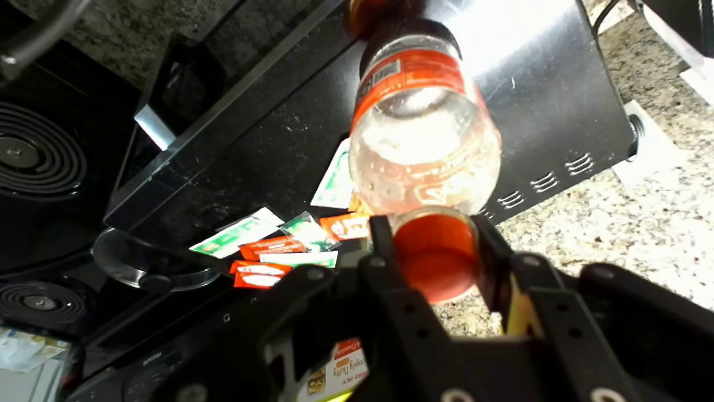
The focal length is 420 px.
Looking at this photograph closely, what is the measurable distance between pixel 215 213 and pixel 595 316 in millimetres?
401

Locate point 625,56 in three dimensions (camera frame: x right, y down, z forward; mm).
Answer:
(394, -212, 627)

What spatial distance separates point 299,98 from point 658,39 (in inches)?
21.82

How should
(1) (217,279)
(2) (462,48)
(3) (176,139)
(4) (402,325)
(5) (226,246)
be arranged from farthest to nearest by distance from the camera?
(1) (217,279) > (5) (226,246) > (3) (176,139) > (2) (462,48) > (4) (402,325)

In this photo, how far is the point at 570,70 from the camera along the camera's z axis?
0.366 meters

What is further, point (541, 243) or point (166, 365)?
point (166, 365)

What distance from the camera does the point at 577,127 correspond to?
41.7 cm

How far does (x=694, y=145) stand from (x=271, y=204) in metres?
0.505

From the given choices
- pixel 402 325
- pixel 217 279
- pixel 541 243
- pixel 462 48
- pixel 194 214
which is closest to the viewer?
pixel 402 325

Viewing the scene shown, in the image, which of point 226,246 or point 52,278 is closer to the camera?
point 226,246

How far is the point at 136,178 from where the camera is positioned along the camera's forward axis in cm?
43.0

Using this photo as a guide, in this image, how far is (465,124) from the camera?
18.7cm

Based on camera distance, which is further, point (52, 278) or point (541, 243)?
point (52, 278)

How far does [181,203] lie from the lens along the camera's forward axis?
43.5 centimetres

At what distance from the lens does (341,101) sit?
36.4 centimetres

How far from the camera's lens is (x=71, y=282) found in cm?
91.0

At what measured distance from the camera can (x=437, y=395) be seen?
0.230 feet

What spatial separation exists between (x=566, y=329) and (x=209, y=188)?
15.24 inches

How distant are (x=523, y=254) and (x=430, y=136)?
0.076 m

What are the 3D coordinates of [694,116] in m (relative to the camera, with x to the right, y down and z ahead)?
(0.416, -0.105, 0.528)

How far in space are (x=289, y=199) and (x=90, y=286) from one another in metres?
0.727

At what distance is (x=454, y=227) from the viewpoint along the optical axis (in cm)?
15.4

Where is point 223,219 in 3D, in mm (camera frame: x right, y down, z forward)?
(-145, 20, 460)
